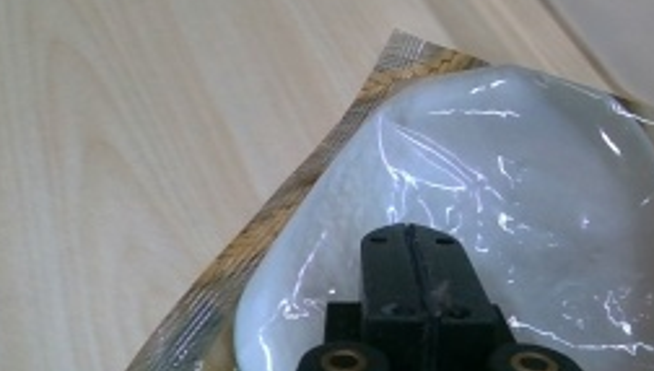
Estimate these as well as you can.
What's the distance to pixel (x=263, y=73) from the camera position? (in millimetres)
173

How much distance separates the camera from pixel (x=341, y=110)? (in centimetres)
16.4

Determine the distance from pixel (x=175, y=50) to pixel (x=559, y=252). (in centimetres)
12.9

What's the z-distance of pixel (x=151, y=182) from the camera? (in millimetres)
160

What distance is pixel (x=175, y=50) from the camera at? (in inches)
7.2

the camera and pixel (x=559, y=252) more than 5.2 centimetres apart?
Yes.

